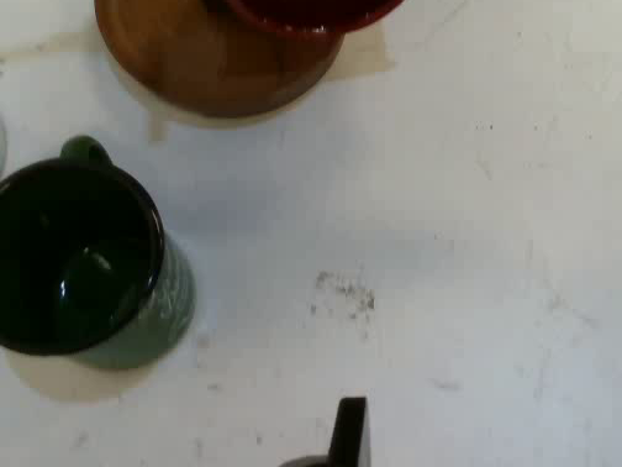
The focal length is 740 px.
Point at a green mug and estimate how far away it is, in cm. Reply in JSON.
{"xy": [87, 271], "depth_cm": 41.1}
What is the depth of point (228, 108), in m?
0.42
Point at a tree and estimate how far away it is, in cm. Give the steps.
Pixel: (211, 56)
Endpoints: (112, 55), (336, 55)
Apparent span = 336 - 112 = 224 px
Physical span ≈ 12.7 cm
Depth = focal length × physical span / apparent span = 740 × 12.7 / 224 = 42.0 cm
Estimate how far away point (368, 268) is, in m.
0.41
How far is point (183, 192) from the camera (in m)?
0.43
